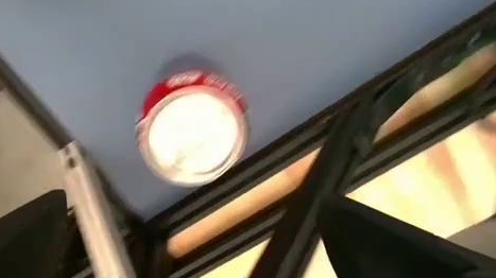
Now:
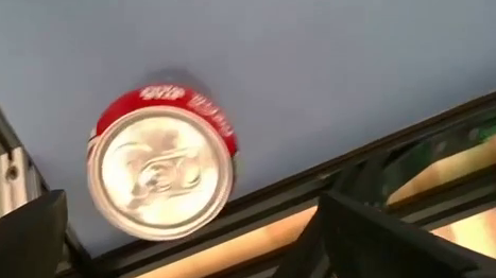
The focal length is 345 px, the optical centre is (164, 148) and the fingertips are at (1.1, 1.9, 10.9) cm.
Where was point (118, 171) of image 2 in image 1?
[163, 141]
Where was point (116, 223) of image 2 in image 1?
[166, 179]
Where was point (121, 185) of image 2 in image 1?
[166, 151]
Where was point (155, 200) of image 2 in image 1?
[192, 156]
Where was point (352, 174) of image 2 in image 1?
[345, 116]
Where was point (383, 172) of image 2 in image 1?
[372, 108]
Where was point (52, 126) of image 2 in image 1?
[96, 119]
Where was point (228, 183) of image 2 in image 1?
[245, 134]
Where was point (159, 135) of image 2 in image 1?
[187, 109]
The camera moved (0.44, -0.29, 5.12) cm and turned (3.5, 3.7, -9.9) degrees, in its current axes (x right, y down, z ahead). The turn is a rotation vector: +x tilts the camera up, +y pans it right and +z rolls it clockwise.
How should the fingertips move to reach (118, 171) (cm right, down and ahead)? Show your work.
In image 1: (163, 141)
Lens distortion: small
With the camera's turn undone = (163, 141) rotated by (-3.5, -3.7, 9.9) degrees = (140, 160)
Parallax in x = 140 - 118 = 22 px
Pixels from centre = 140 - 164 = -24 px
Depth = (focal length * move right - pixels from centre * move ahead) / parallax = (345 * 0.44 - (-24) * 5.12) / 22 = (151.8 - (-122.88)) / 22 = 274.68 / 22 = 12.5 cm
Right of the camera = (x - centre x) * depth / focal length = (118 - 164) * 12.5 / 345 = -1.7 cm
Down from the camera = (y - centre y) * depth / focal length = (171 - 148) * 12.5 / 345 = 0.8 cm
Offset = (right, down, depth) - fingertips = (-1.7, 0.8, 12.5) - (1.1, 1.9, 10.9) = (-2.8, -1.1, 1.6) cm
Would closing now pinch that exact spot? no
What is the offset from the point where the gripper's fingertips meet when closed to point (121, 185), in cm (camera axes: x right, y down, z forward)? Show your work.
In image 1: (166, 151)
Lens distortion: small
With the camera's turn undone = (166, 151) rotated by (-3.5, -3.7, 9.9) degrees = (141, 170)
Parallax in x = 141 - 121 = 20 px
Pixels from centre = 141 - 164 = -23 px
Depth = (focal length * move right - pixels from centre * move ahead) / parallax = (345 * 0.44 - (-23) * 5.12) / 20 = (151.8 - (-117.76)) / 20 = 269.56 / 20 = 13.5 cm
Right of the camera = (x - centre x) * depth / focal length = (121 - 164) * 13.5 / 345 = -1.7 cm
Down from the camera = (y - centre y) * depth / focal length = (185 - 148) * 13.5 / 345 = 1.4 cm
Offset = (right, down, depth) - fingertips = (-1.7, 1.4, 13.5) - (1.1, 1.9, 10.9) = (-2.8, -0.5, 2.6) cm
Would closing now pinch that exact spot? no
